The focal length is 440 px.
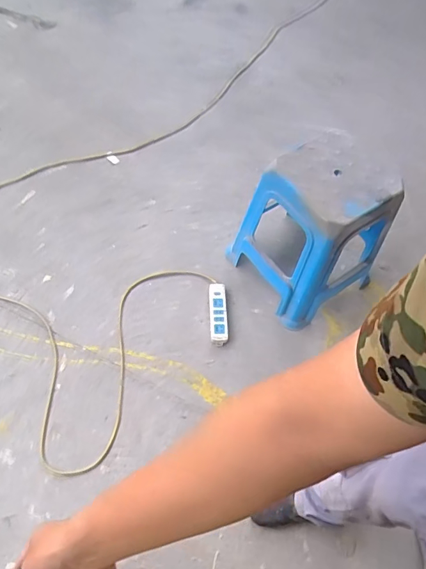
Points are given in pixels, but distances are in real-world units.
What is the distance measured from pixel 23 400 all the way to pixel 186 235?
2.433ft

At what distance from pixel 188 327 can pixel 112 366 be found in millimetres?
258

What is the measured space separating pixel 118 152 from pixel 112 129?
0.404 metres

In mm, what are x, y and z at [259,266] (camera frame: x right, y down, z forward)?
(143, -55, 1347)

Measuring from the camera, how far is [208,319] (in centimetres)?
139.1

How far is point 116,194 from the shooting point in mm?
1606

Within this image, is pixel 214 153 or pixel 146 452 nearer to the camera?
pixel 146 452

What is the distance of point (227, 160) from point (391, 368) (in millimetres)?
1565

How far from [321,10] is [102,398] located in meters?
2.258

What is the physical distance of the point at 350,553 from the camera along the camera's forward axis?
110.6 cm

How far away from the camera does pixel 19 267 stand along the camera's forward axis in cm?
143.8

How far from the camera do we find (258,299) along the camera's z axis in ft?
4.669

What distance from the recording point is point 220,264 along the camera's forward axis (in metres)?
1.504

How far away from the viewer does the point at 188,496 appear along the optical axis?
34.9cm

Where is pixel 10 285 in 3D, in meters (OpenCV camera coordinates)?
(-0.654, 0.002, 1.398)

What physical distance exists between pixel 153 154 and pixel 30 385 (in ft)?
3.142

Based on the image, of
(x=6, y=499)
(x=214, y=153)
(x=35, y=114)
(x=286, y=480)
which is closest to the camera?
(x=286, y=480)

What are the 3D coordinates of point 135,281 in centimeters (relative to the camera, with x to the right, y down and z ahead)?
(-25.0, -0.8, 141.2)

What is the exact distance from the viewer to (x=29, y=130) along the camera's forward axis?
192.9 centimetres

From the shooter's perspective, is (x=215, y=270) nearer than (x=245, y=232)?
No

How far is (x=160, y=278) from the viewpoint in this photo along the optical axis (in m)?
1.429

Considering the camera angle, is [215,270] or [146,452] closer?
[146,452]

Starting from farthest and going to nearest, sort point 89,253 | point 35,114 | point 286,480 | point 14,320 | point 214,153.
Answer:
point 35,114 > point 214,153 > point 89,253 > point 14,320 > point 286,480
